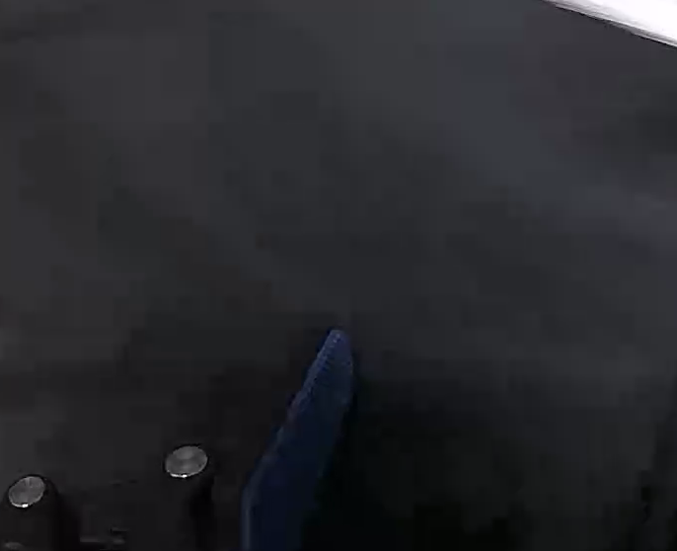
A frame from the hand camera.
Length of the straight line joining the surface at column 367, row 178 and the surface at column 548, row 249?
4.4 centimetres

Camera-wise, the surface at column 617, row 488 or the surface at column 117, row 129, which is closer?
the surface at column 617, row 488

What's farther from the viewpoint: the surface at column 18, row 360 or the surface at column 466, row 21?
the surface at column 466, row 21

